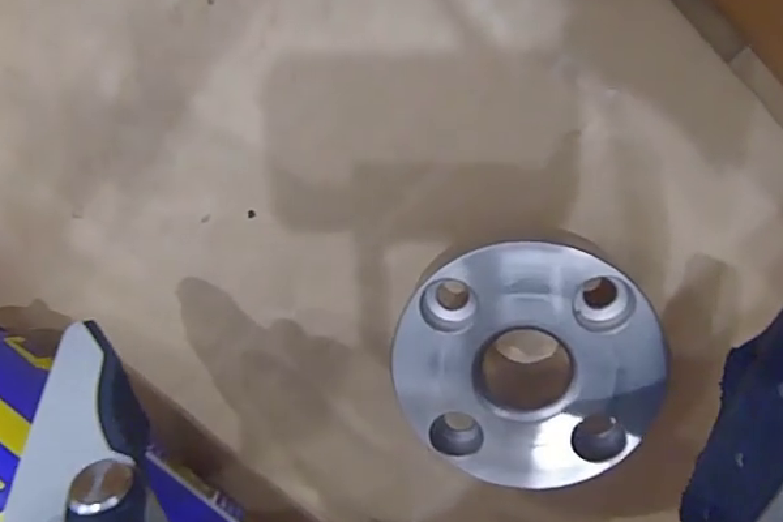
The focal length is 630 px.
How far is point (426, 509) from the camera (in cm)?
17.0
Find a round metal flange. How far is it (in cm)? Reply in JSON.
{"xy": [529, 358], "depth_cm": 13.7}
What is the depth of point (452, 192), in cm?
14.0
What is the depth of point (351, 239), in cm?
14.7
